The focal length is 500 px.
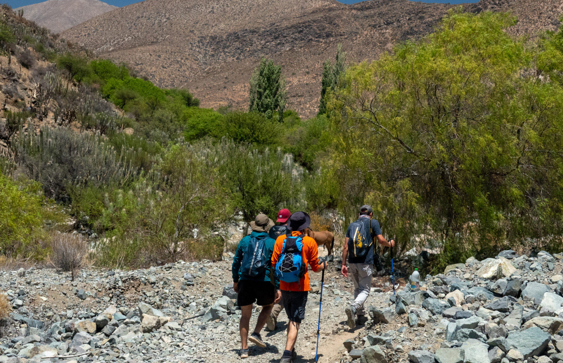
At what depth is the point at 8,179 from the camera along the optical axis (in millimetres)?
13766

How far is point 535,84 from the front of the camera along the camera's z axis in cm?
1171

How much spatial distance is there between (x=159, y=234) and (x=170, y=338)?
554cm

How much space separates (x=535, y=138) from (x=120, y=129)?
2526cm

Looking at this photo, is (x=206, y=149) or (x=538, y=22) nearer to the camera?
(x=206, y=149)

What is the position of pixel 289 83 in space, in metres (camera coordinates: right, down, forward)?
(1.25, -14.90, 75.22)

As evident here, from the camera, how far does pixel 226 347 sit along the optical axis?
733 cm

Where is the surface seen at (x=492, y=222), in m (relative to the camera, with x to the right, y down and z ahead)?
(4.92, 0.95, 11.59)

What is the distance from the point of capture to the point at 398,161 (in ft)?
40.4

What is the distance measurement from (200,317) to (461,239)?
6.69 m

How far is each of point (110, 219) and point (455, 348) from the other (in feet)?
38.8

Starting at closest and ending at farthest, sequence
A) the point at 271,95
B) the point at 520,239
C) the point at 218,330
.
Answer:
the point at 218,330, the point at 520,239, the point at 271,95

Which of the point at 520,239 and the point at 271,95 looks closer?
the point at 520,239

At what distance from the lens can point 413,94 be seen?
12.2 m

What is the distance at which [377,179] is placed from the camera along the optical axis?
12420 millimetres

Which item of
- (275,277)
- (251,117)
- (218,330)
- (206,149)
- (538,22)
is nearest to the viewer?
(275,277)

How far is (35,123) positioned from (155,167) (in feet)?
37.1

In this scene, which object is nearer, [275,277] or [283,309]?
[275,277]

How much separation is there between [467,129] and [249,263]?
23.2 feet

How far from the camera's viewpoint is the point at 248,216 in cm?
1813

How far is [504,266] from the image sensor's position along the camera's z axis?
28.0ft

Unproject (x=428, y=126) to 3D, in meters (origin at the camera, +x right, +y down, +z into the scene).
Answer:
(3.55, -1.33, 12.02)

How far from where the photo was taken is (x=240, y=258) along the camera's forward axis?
6.77 metres
